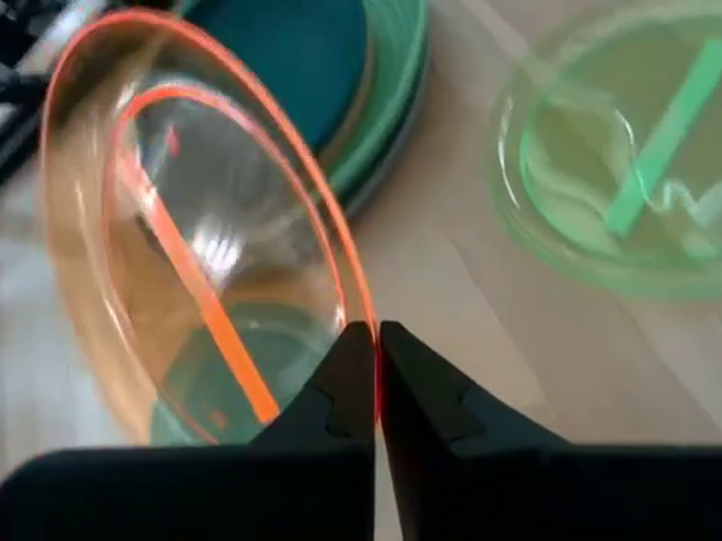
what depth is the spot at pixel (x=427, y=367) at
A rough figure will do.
Its depth is about 3 in.
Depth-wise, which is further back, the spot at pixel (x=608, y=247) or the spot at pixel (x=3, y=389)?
The spot at pixel (x=3, y=389) sits farther back.
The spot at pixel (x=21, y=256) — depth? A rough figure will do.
About 19 in from the camera.
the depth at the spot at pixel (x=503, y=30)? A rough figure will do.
11 in, roughly.
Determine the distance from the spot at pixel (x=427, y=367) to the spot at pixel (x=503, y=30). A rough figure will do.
I'd say 10 in.
